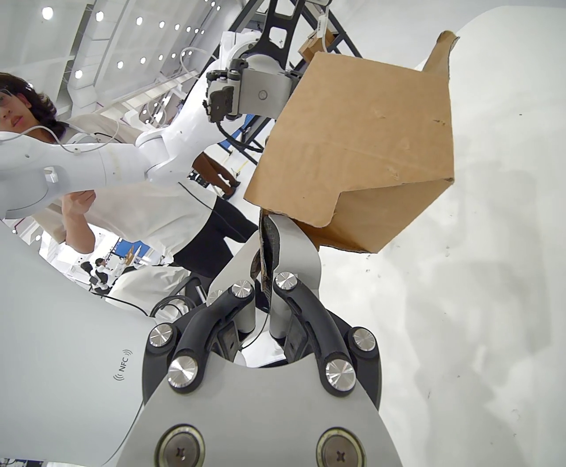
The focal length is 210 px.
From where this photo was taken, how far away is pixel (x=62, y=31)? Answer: approximately 285.0 cm
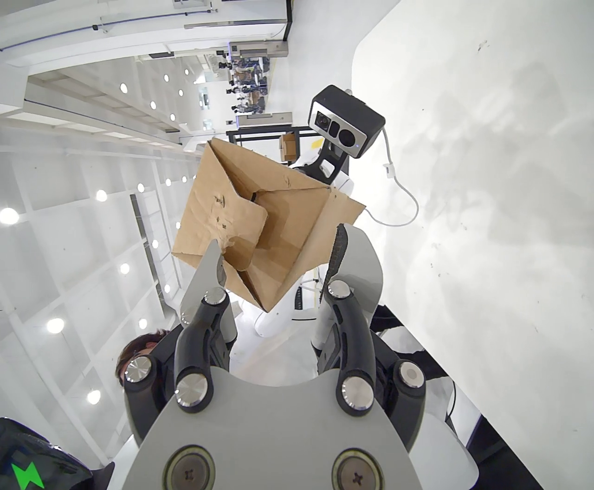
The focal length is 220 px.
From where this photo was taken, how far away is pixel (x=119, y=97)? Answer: approximately 365.8 cm
